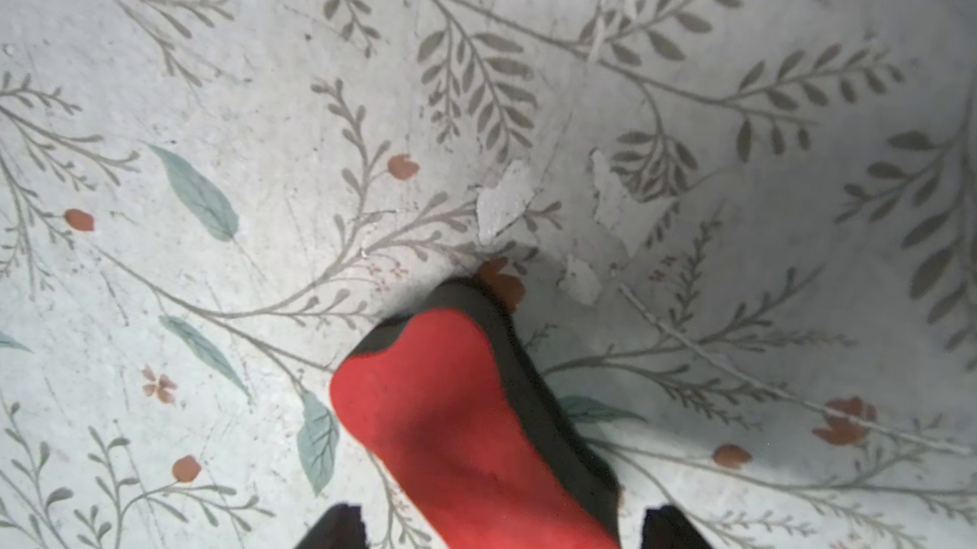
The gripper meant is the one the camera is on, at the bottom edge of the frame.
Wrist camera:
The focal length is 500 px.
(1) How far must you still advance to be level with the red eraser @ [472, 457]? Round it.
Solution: about 1 cm
